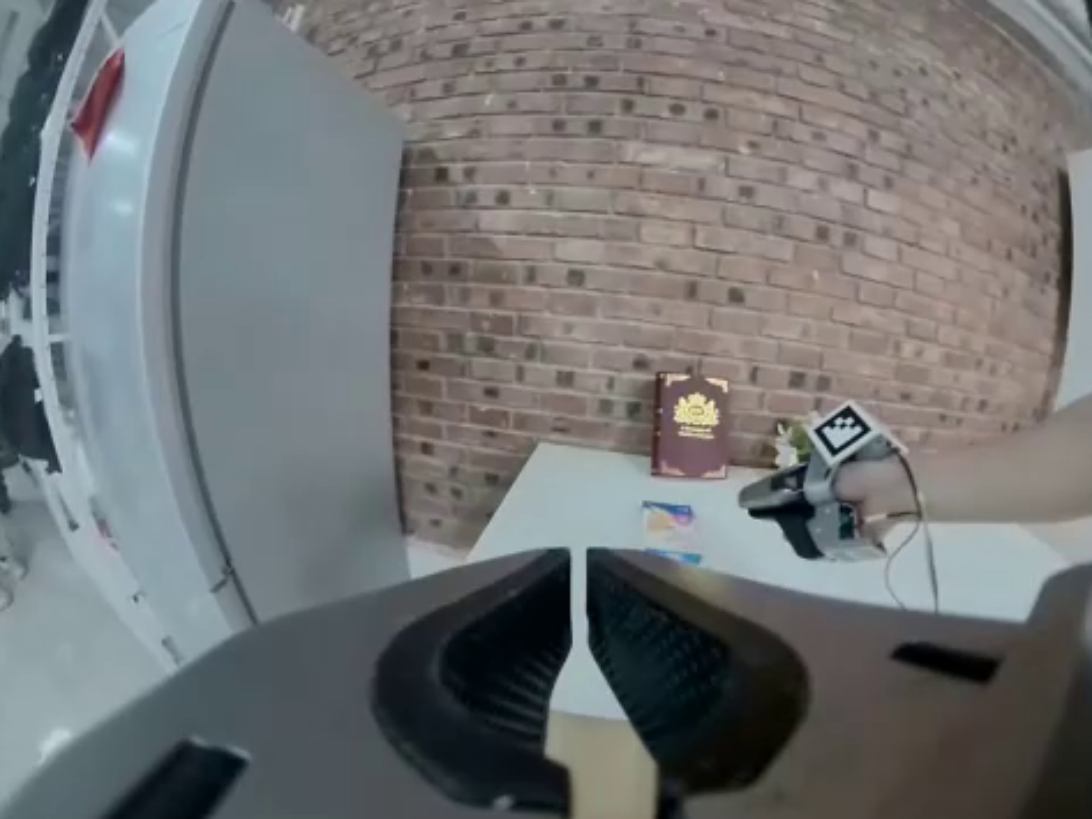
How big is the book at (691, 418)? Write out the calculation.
Physical size ≈ 21.8 cm
Endpoints: (689, 475), (694, 374)
Size in the image = √((694 − 689)² + (475 − 374)²) = 101 px
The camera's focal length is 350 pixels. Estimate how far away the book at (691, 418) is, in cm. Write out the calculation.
Distance from the camera = focal length × physical size ÷ size in the image = 350 × 21.8 ÷ 101 = 75.5 cm
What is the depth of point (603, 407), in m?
0.817
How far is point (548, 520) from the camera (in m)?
0.551
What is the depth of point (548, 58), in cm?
67.1
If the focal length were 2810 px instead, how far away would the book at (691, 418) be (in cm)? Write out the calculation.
Distance from the camera = focal length × physical size ÷ size in the image = 2810 × 21.8 ÷ 101 = 606.5 cm
